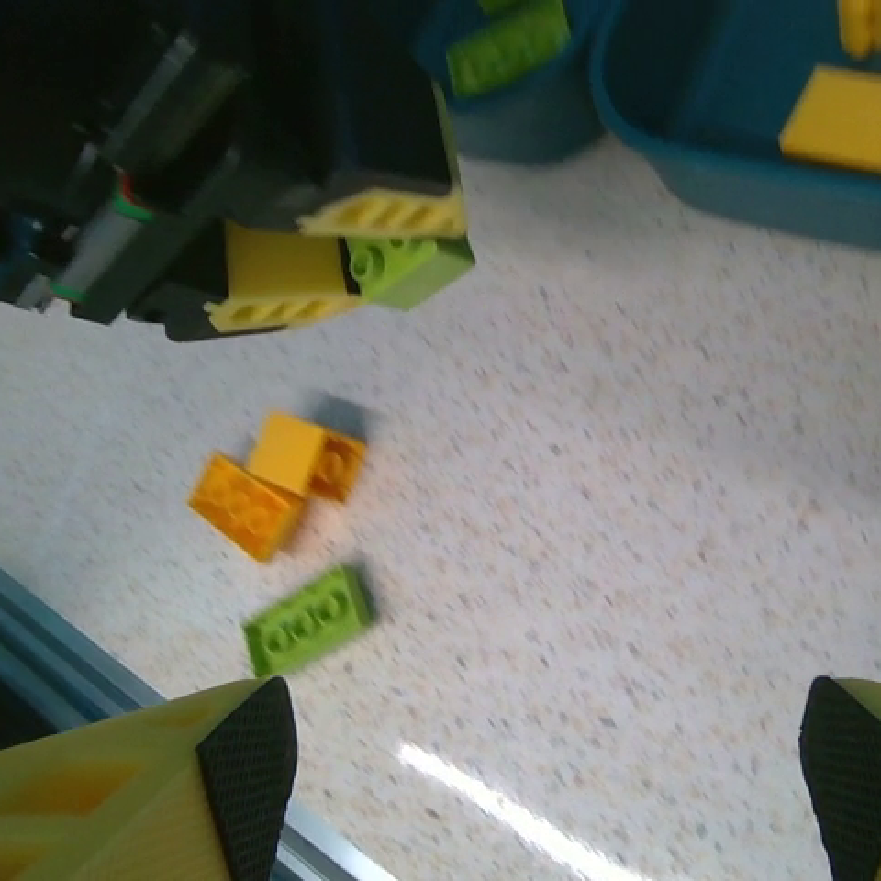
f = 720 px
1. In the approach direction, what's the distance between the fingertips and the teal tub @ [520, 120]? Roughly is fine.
255 millimetres
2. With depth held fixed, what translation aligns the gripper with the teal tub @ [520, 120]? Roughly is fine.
left by 9 millimetres / up by 63 millimetres
